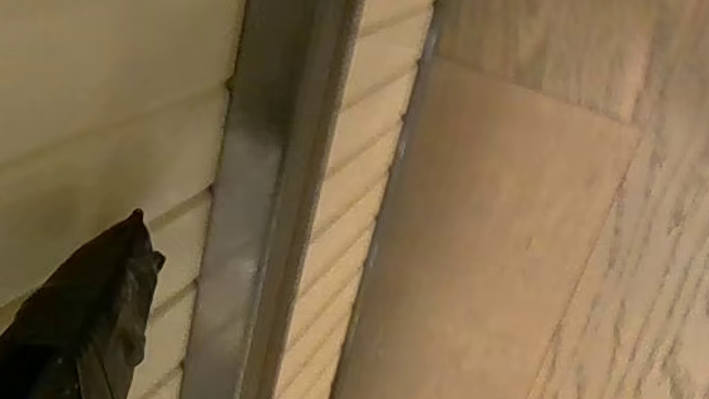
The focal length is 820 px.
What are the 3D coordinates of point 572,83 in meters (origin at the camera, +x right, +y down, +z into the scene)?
(0.104, -0.054, 0.392)

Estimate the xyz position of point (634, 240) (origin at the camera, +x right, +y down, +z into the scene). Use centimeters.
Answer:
(14.1, 2.0, 40.5)

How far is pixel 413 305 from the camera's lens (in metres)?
0.459

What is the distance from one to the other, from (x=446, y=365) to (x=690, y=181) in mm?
169

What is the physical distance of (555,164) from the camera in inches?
16.02

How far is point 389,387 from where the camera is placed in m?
0.483

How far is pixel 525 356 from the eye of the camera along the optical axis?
0.446 metres

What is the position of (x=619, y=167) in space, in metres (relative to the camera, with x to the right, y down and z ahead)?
(0.129, -0.015, 0.397)

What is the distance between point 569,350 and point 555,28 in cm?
17.0

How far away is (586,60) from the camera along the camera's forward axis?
1.269ft

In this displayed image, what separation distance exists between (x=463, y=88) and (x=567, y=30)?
2.22 inches

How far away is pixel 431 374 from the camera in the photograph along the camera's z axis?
471 mm

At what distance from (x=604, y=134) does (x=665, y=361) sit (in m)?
0.127

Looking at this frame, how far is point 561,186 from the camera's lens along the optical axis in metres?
0.409

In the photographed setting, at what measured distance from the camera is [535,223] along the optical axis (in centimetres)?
42.0

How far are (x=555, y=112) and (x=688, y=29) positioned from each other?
0.226 feet

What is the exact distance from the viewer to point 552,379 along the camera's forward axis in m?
0.445

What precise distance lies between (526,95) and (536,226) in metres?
0.067
